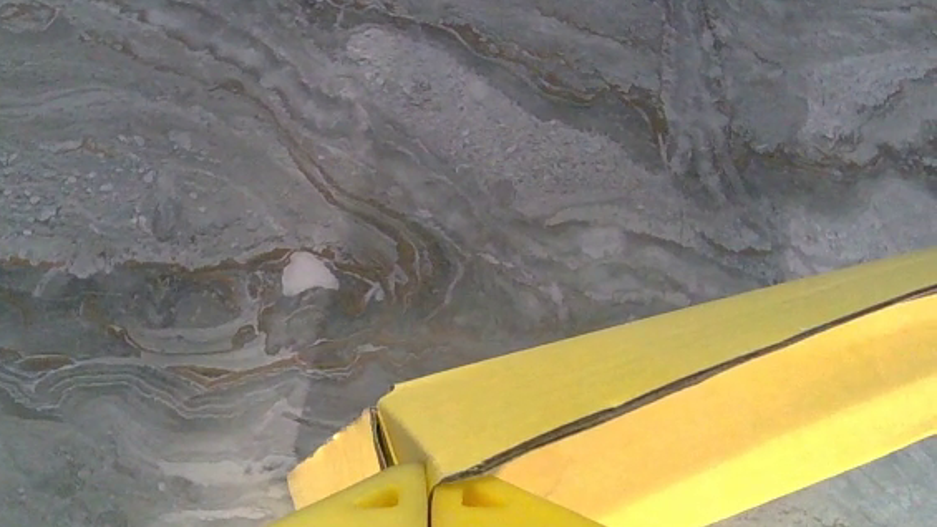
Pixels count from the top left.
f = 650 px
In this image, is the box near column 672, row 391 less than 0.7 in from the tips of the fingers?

No.

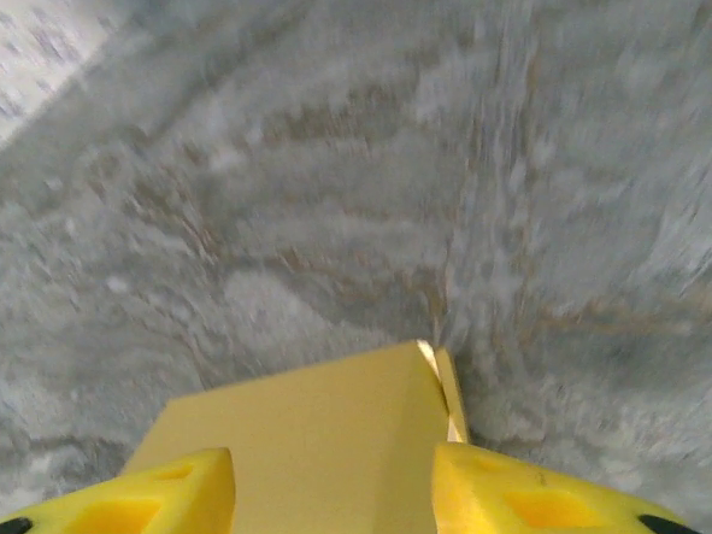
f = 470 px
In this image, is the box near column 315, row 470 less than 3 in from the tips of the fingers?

No.

